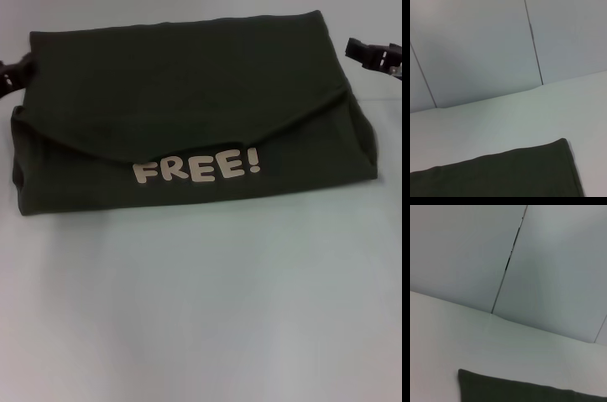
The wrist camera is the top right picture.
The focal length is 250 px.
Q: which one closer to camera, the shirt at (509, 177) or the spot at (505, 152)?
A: The shirt at (509, 177) is closer.
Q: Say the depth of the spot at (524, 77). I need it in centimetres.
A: Roughly 85.3 centimetres from the viewpoint.
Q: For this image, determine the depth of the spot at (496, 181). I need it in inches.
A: That's 17.9 inches.
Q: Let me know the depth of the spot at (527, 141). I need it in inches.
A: It's about 21.8 inches away.
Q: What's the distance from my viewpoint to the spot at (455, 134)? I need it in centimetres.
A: Around 67.9 centimetres.
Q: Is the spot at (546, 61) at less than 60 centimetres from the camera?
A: No
